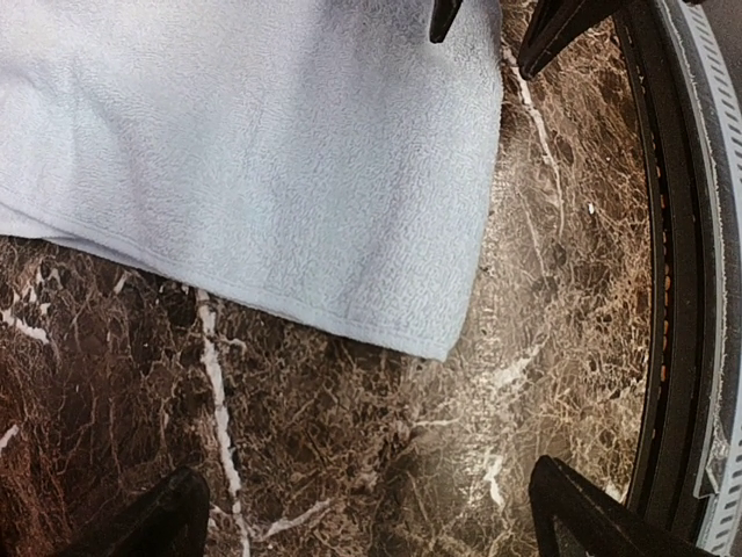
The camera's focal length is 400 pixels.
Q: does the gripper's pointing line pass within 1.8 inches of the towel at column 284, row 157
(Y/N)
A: N
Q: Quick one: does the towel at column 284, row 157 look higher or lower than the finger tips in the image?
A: Higher.
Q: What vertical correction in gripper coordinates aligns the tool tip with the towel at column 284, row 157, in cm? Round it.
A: Up 7 centimeters.
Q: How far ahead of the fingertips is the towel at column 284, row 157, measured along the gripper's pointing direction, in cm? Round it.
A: Approx. 9 centimeters.
